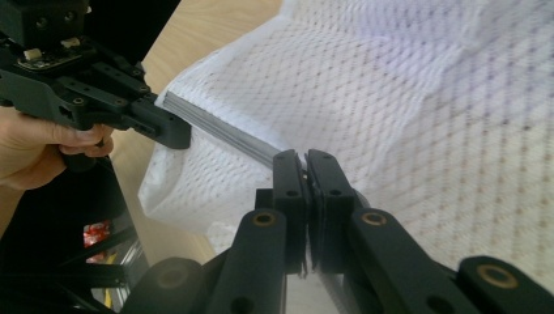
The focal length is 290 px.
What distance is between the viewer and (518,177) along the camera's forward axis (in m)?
0.110

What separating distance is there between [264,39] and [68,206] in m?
1.421

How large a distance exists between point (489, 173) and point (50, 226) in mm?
1600

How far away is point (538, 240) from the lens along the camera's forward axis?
0.101 meters

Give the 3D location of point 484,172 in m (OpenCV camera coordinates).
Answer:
(0.087, 0.006, 0.119)

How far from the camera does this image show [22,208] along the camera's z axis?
112.8 centimetres

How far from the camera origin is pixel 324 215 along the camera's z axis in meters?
0.075

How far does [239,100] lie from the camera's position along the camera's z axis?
0.561ft

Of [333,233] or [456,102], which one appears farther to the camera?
[456,102]

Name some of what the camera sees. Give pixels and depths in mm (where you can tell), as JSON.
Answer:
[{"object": "mesh", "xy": [423, 118]}, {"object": "zipper", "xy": [222, 131], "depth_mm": 152}]

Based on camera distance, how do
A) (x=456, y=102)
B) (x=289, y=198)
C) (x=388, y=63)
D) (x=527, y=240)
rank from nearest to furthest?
(x=289, y=198), (x=527, y=240), (x=456, y=102), (x=388, y=63)

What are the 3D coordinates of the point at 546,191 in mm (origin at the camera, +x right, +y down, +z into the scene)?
(98, 13, 102)

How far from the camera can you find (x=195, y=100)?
0.165 m

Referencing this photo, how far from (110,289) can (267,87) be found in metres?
1.620

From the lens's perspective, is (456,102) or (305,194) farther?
(456,102)

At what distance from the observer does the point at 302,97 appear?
17.8 cm

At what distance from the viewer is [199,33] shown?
0.342m

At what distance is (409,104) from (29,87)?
0.679 feet
